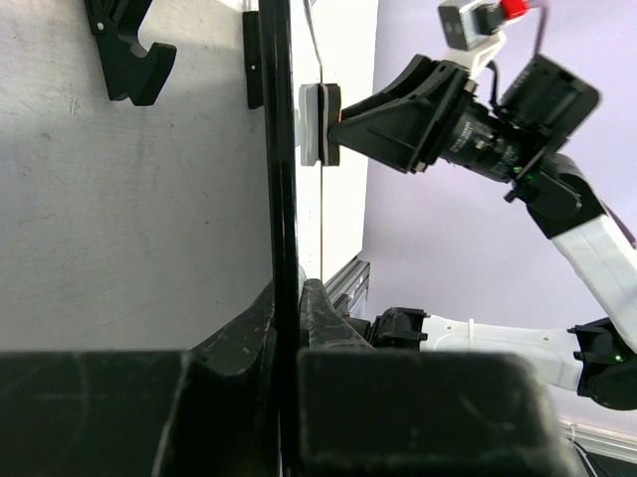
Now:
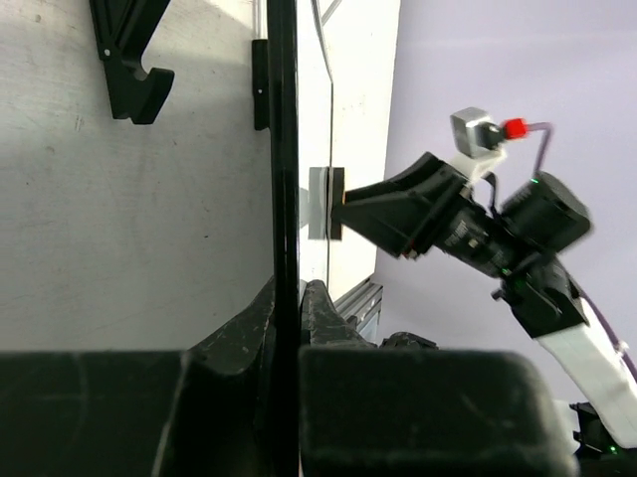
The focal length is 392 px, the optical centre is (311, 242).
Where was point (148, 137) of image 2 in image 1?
[145, 119]
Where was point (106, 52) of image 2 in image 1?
[100, 25]
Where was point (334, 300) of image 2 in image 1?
[327, 282]
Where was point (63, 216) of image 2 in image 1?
[63, 208]
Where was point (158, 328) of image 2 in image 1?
[165, 320]
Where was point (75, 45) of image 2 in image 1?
[64, 18]
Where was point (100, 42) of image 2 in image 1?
[90, 14]
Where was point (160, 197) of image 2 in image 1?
[160, 183]
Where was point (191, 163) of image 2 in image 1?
[189, 146]
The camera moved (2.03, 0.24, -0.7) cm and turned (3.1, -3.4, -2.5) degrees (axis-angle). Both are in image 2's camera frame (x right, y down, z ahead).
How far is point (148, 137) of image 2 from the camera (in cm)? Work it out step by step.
Same point in image 1: (145, 119)
Lens distortion: small
With the camera's turn undone = (145, 119) rotated by (-3.1, 3.4, 2.5) degrees = (179, 138)
Shift in x = 179 - 148 = 31 px
Pixels from centre = 179 - 311 = -132 px
Depth = (focal length * move right - pixels from centre * move ahead) / shift = (392 * 2.03 - (-132) * (-0.7)) / 31 = (795.76 - 92.4) / 31 = 703.36 / 31 = 22.7 cm
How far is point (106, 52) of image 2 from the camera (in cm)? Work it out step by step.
Same point in image 1: (100, 25)
Lens distortion: small
With the camera's turn undone = (100, 25) rotated by (-3.1, 3.4, 2.5) degrees = (143, 50)
Shift in x = 143 - 106 = 37 px
Pixels from centre = 143 - 311 = -168 px
Depth = (focal length * move right - pixels from centre * move ahead) / shift = (392 * 2.03 - (-168) * (-0.7)) / 37 = (795.76 - 117.6) / 37 = 678.16 / 37 = 18.3 cm
